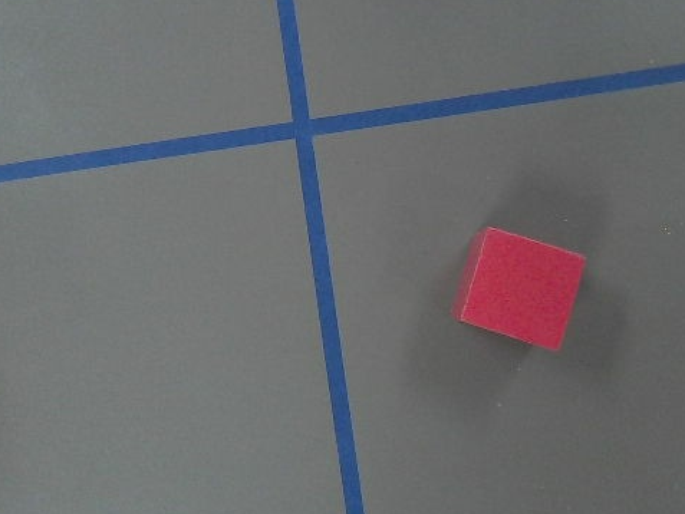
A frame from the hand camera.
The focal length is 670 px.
What's the distance from my viewpoint to point column 669, row 408 (meters)? Just the number.
0.376

What's the spatial distance between point column 131, row 307 and point column 201, row 43 (meters)? Just the number.
0.162

the depth at point column 131, row 307 (meters)? Just the number.
0.394

Calculate the distance from point column 395, row 122 to point column 63, row 388. (in meters) Just the number.
0.249

Guess how far point column 395, row 122 is from the lens. (in meters) Just the number.
0.387

